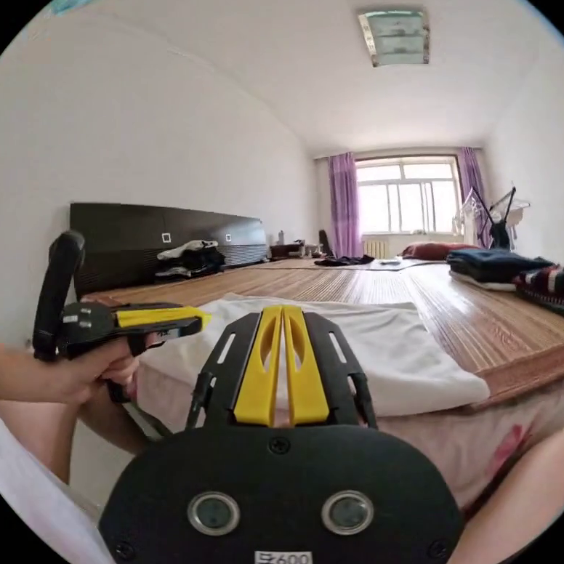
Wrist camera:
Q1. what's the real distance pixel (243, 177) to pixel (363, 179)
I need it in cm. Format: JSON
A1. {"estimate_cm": 326.0}

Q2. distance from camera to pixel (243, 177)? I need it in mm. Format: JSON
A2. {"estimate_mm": 2627}

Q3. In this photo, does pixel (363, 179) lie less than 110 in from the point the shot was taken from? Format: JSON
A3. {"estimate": false}

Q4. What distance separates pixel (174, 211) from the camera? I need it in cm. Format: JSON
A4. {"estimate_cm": 173.8}

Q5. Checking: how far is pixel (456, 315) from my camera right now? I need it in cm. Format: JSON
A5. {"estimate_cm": 43.3}

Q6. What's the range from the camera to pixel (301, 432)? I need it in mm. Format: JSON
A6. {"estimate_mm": 49}

